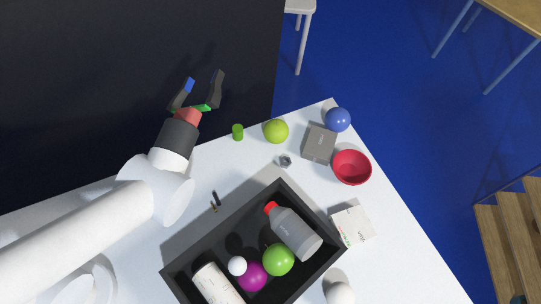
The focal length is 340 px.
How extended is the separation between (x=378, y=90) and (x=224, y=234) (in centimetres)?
157.8

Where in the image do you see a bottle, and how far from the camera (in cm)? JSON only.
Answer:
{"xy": [293, 231], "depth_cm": 63.3}

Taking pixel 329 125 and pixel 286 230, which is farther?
pixel 329 125

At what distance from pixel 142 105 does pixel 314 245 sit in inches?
30.31

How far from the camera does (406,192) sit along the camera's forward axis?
1.688m

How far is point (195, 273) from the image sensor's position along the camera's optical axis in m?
0.639

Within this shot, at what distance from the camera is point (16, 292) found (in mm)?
394

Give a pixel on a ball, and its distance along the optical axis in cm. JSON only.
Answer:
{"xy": [340, 294], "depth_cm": 63.5}

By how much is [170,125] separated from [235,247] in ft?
0.941

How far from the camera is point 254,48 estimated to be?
111.9cm

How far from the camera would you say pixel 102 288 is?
0.630 meters

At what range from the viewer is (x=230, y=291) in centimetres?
62.9

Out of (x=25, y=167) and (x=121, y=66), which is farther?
(x=25, y=167)

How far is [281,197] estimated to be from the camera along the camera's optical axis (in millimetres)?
760

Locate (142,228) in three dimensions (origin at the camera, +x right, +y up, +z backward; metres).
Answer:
(-0.275, -0.164, -0.723)

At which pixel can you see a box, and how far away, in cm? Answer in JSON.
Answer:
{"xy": [352, 226], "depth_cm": 73.0}

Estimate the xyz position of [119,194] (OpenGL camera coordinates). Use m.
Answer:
(-0.241, -0.068, -0.540)

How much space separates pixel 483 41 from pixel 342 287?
2.302 m

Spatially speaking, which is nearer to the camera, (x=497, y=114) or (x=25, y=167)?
(x=25, y=167)

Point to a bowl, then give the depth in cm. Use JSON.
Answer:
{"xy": [352, 167], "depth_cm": 82.6}

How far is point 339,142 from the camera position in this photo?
0.864 meters
